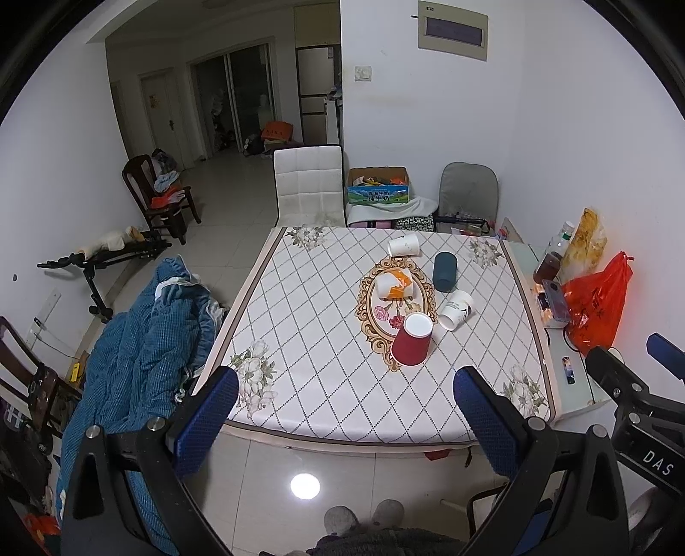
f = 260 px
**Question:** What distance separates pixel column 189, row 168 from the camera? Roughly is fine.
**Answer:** 385 cm.

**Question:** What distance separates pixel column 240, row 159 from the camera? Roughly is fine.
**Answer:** 381 cm.

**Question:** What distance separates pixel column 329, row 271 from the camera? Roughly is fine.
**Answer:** 79 cm.

